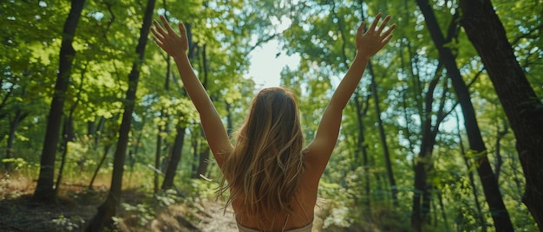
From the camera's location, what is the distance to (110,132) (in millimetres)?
8867

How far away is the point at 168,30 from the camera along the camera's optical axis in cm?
204

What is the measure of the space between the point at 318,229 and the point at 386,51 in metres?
8.92

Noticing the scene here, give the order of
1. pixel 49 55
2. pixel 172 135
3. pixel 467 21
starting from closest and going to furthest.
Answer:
pixel 467 21
pixel 49 55
pixel 172 135

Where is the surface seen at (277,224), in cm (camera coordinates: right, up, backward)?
(3, -51, -157)

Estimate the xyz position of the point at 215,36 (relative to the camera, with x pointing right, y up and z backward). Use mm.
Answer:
(-1798, 2550, -10695)

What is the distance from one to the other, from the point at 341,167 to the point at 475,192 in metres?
11.5

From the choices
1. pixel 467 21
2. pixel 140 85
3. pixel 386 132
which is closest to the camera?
pixel 467 21

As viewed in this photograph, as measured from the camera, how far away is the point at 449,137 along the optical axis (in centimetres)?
1400

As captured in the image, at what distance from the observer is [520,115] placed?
3.42 meters

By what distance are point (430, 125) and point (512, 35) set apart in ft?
9.37

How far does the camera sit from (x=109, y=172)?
11.5 m

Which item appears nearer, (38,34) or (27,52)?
(38,34)

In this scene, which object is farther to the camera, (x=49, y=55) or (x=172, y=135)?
(x=172, y=135)

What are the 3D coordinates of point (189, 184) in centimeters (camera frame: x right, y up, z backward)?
(-271, -228, -1101)

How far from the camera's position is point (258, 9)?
1397 centimetres

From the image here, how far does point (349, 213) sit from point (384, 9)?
6.31m

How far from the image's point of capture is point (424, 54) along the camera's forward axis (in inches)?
447

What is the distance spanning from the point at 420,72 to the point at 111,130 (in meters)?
10.5

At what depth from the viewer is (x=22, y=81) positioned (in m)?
7.75

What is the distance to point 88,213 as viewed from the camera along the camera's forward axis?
296 inches

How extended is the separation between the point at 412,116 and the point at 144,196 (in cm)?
1033
